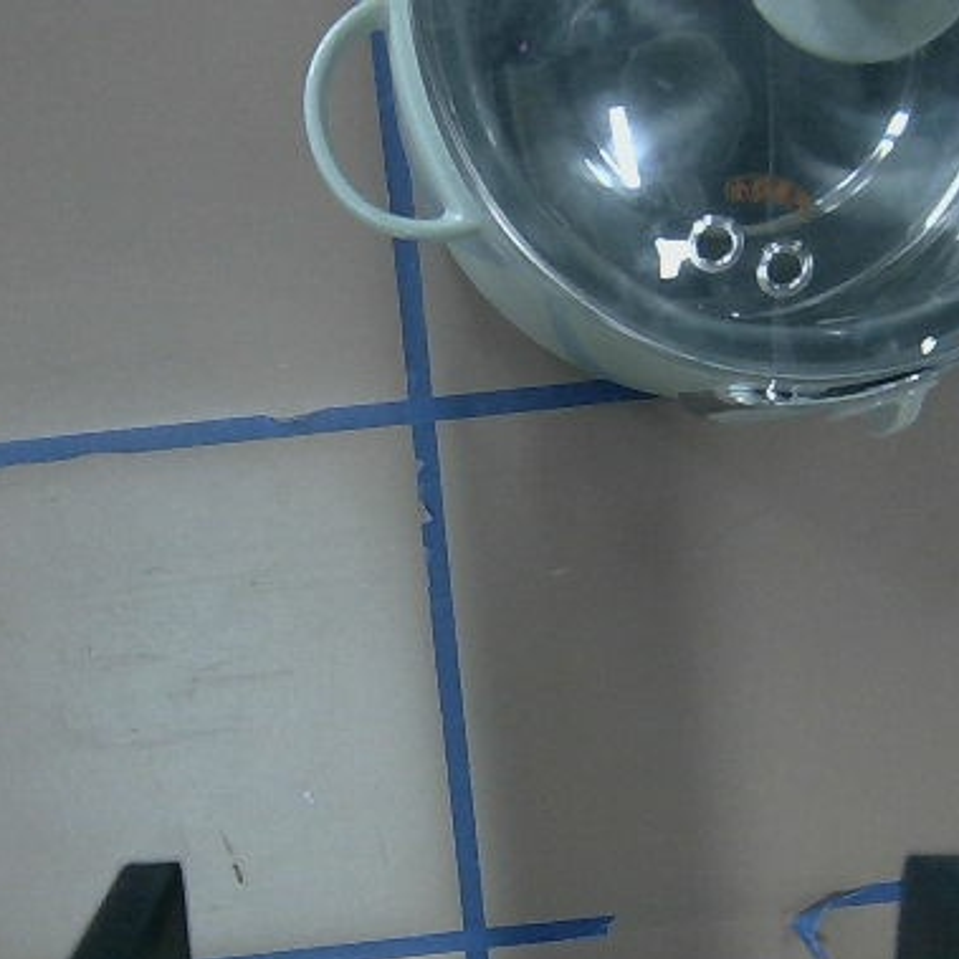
My fingers vs the pot at pixel (765, 206): how far apart, left to right? (Unit: inches) right by 3.7
Going 9 inches along the direction the fingers point: short of the pot at pixel (765, 206) still? Write 1 for yes and 0 for no. 1
